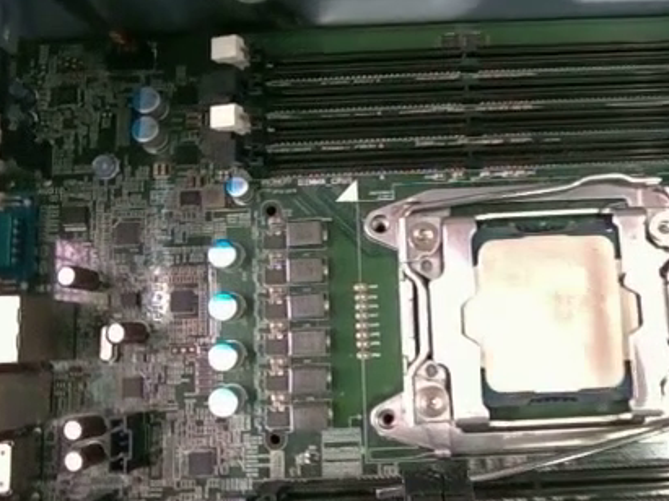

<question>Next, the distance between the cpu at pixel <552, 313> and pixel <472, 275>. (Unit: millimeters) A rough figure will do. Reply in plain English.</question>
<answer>About 24 millimeters.</answer>
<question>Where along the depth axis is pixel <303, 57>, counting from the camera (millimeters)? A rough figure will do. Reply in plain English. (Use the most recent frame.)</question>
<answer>About 196 millimeters.</answer>
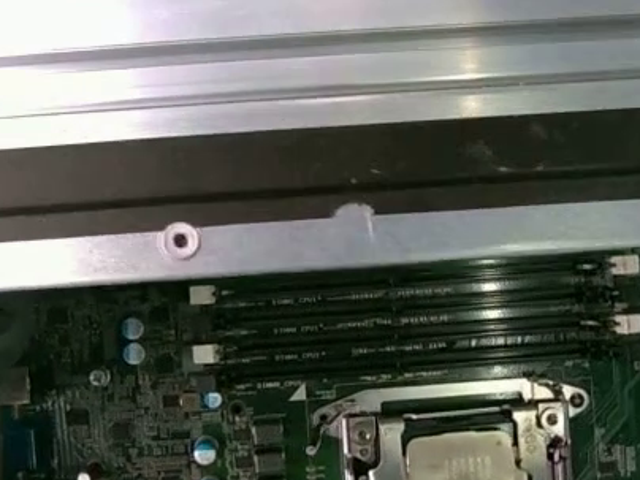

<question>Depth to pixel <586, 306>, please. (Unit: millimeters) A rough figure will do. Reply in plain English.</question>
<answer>It's 239 millimeters away.</answer>
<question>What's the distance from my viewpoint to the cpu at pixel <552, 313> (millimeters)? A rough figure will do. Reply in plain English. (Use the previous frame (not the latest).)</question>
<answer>Its depth is about 174 millimeters.</answer>
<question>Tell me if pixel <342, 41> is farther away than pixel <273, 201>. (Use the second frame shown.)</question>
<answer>Yes</answer>
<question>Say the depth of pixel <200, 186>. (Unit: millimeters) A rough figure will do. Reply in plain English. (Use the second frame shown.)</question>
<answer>81 millimeters from the camera.</answer>
